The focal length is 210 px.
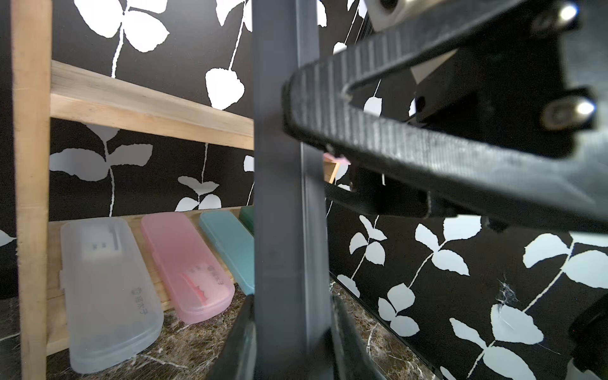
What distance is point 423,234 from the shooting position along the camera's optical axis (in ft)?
2.26

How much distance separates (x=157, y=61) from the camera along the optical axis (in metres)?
0.43

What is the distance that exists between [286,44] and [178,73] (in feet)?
1.63

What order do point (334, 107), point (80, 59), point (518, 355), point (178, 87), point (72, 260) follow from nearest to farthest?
point (334, 107)
point (72, 260)
point (80, 59)
point (178, 87)
point (518, 355)

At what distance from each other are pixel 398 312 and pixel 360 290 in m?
0.14

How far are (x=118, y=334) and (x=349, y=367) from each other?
0.25 meters

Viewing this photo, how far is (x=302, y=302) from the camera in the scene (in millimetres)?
68

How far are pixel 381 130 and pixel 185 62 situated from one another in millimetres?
549

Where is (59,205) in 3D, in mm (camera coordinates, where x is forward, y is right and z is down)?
(420, -472, 40)

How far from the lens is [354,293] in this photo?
83.5 centimetres

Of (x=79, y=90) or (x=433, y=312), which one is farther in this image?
(x=433, y=312)

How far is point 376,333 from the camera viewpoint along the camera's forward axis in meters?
0.63

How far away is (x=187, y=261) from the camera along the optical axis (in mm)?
314

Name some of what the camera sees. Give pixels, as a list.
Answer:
- black case [282, 230]

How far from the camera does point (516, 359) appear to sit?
54.8 cm

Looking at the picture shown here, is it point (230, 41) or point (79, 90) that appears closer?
point (79, 90)

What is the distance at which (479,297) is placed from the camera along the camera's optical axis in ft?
1.95

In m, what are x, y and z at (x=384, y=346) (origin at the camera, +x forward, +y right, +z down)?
(0.598, 0.241, 0.426)
